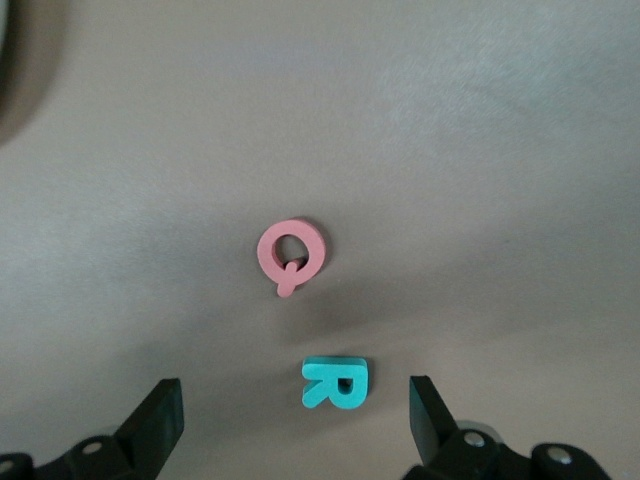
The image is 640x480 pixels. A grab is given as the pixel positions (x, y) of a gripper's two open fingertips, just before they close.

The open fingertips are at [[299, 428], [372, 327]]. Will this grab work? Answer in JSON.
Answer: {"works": false, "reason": "slips"}

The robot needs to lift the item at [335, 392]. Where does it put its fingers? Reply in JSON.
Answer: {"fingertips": [[331, 339], [338, 419]]}

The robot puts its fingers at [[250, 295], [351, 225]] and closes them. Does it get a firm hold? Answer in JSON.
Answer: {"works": true}

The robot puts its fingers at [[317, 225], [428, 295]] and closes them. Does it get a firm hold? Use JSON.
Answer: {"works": false, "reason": "finger_hits_object"}

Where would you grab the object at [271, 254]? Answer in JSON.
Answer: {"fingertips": [[247, 219], [336, 281]]}

